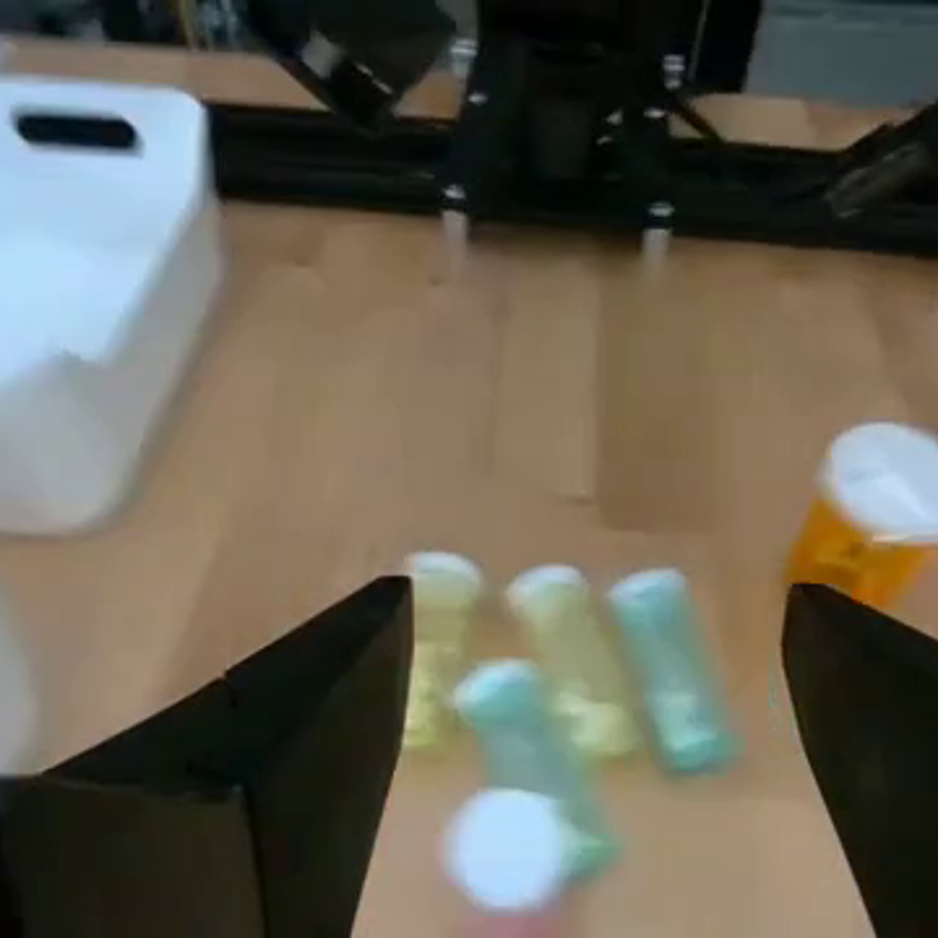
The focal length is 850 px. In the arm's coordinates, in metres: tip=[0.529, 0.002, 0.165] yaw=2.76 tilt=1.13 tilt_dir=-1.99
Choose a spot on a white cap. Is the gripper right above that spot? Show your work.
White cap: pixel (517, 840)
Where the gripper would land: (539, 900)
Error right in the picture ≈ -0.005 m
Error up in the picture ≈ 0.012 m
Picture right, in the arm's axes = (cos(yaw), sin(yaw)) = (cos(2.76), sin(2.76)) = (-0.928, 0.372)
Picture up, in the arm's axes = (-sin(yaw), cos(yaw)) = (-0.372, -0.928)
Move = error right × picture right + error up × picture up = -0.005 × (-0.928, 0.372) + 0.012 × (-0.372, -0.928) = (0.000, -0.013) m
New position = tip + move = (0.529, 0.002) + (0.000, -0.013) = (0.529, -0.011) m
Length of the move = √(0.000² + (-0.013)²) = 0.013 m
Lined up (within 0.02 m)? 0.013 < 0.02, so yes
